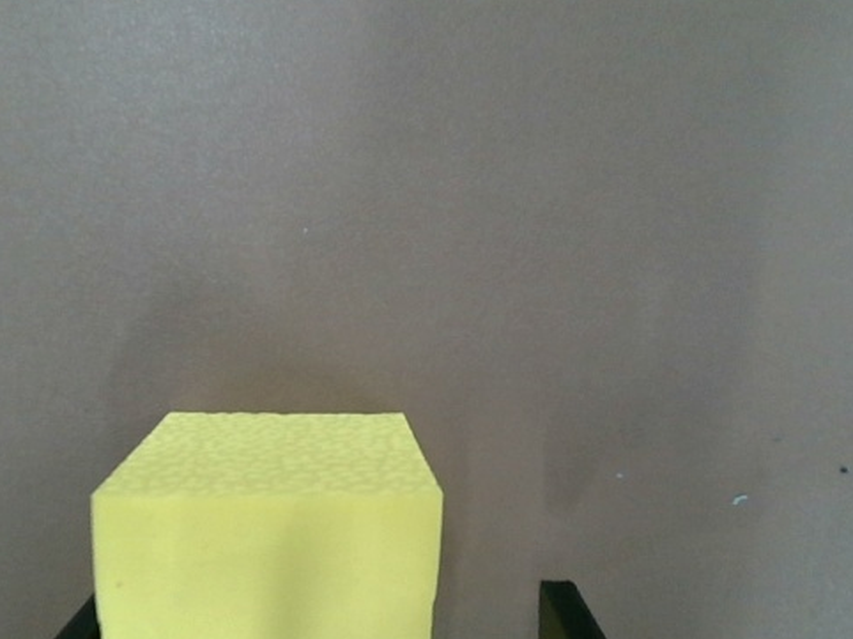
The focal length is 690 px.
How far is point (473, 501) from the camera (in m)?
0.180
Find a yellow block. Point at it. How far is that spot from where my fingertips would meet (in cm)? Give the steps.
Where the fingertips would meet: pixel (337, 595), depth ~ 16.4 cm
Yellow block: pixel (269, 542), depth ~ 10.9 cm
Ahead = object depth - fingertip depth = 10.9 - 16.4 = -5.5 cm
Right of the fingertips ~ -0.7 cm
Down from the fingertips ~ -2.8 cm
Total distance = sqrt(ahead**2 + right**2 + down**2) = sqrt((-5.5)**2 + (-0.7)**2 + (-2.8)**2) = 6.2 cm
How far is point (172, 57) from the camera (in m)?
0.161
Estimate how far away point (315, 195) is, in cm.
16.8
